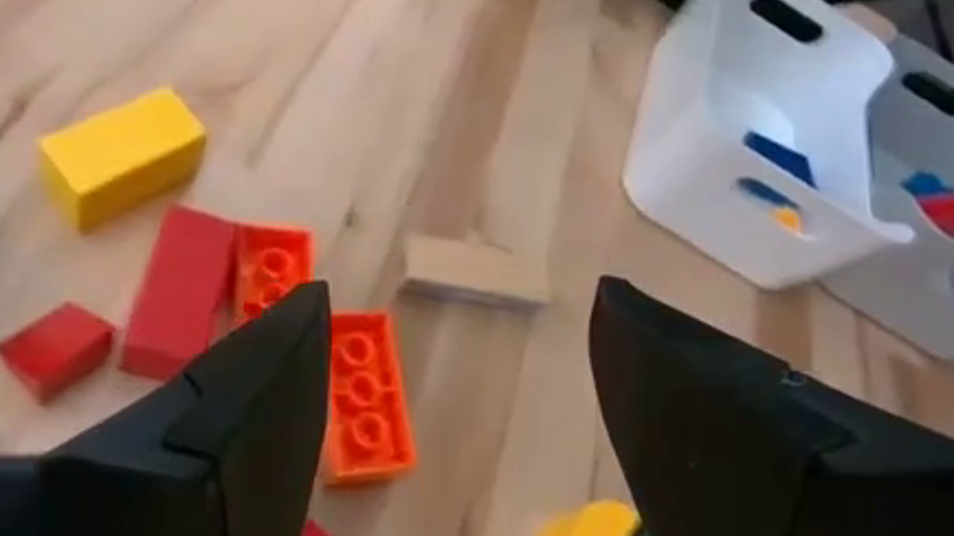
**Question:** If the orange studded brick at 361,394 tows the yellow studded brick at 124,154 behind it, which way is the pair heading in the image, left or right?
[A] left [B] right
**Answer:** [B]

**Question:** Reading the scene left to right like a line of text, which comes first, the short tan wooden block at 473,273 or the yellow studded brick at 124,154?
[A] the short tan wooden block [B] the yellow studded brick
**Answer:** [B]

